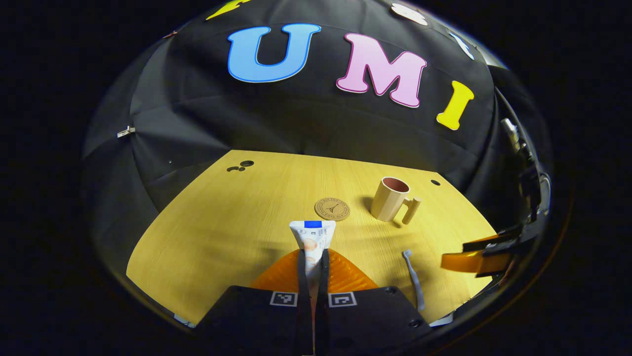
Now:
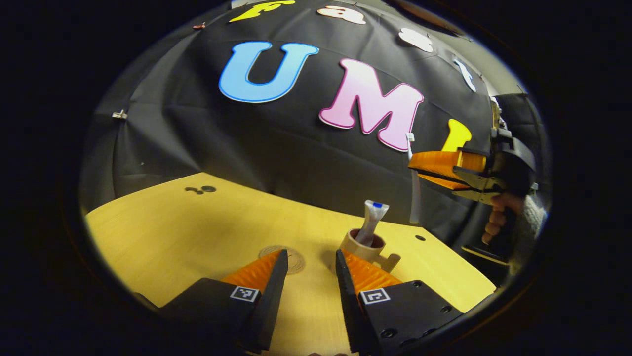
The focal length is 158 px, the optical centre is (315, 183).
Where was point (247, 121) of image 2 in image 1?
[268, 97]
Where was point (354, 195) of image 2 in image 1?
[376, 145]
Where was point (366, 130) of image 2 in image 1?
[379, 93]
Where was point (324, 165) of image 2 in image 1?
[346, 125]
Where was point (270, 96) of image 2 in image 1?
[286, 73]
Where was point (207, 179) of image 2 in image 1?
[240, 155]
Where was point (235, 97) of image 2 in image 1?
[250, 80]
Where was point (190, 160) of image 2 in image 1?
[217, 143]
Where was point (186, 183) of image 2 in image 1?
[223, 165]
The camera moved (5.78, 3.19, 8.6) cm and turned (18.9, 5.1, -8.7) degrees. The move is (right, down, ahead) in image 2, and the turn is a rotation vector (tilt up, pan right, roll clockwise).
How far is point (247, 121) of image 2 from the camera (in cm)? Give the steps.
Match in image 1: (268, 97)
Lens distortion: too large to triangulate
Estimated depth ≈ 45.6 cm
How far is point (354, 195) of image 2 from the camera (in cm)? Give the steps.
Match in image 1: (376, 145)
Lens distortion: too large to triangulate
Estimated depth ≈ 57.4 cm
